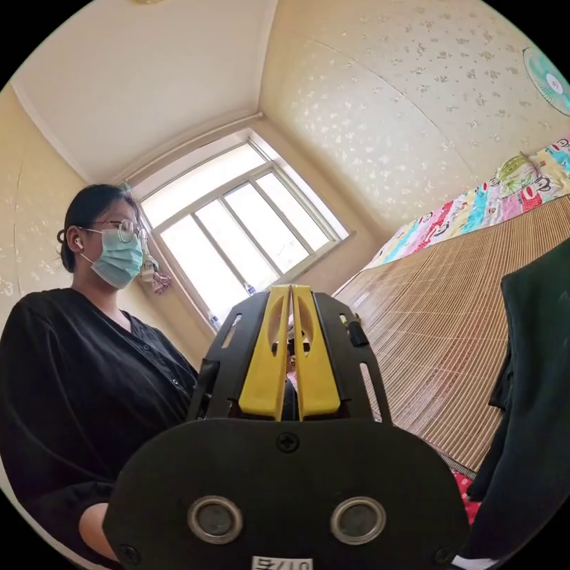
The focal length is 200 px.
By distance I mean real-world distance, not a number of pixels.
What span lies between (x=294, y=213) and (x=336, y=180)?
2.113ft

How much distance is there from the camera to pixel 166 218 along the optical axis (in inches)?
83.11

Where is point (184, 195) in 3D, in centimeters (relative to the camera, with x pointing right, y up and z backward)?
(-128.3, 115.4, -219.0)

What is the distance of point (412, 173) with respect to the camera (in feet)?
4.193

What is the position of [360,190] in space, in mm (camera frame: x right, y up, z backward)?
(805, 1029, -1898)

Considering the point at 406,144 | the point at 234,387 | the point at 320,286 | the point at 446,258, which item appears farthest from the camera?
the point at 320,286

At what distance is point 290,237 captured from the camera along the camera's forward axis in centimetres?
223.8

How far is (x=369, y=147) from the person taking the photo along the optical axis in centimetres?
144.8

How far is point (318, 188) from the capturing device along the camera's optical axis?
2.142 m

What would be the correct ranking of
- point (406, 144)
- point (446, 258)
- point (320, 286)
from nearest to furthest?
point (446, 258)
point (406, 144)
point (320, 286)

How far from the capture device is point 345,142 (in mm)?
1603

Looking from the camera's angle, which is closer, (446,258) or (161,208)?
(446,258)

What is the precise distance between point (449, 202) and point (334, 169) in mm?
1306

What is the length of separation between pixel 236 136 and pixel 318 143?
3.769 ft

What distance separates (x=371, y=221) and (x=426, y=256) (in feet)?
4.699

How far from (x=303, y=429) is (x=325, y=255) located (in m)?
2.061

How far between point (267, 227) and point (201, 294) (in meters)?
1.062

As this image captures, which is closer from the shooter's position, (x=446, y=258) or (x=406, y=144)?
(x=446, y=258)

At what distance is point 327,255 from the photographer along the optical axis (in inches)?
80.02

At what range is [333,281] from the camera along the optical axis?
6.477 ft

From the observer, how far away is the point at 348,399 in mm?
60

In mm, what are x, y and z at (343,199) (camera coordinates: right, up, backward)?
(689, 1024, -2161)

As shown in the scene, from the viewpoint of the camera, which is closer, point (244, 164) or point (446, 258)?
point (446, 258)
